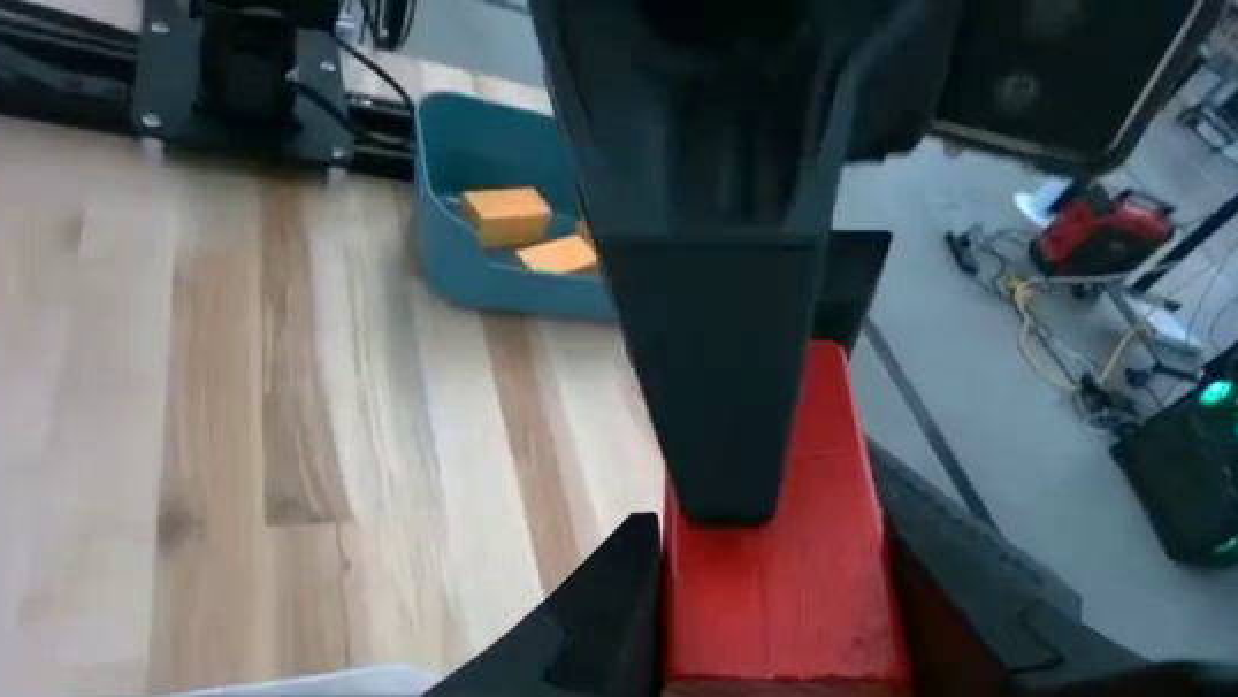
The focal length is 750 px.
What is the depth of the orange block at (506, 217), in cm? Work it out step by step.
Physical size ≈ 4.1 cm
Edges: (505, 190), (508, 245)
Size in pixels = √((508 - 505)² + (245 - 190)²) = 55 px
Distance = focal length × physical size / size in pixels = 750 × 4.1 / 55 = 55.9 cm
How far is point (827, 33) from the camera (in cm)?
9.8
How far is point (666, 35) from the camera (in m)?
0.10
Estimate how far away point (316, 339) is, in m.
0.44
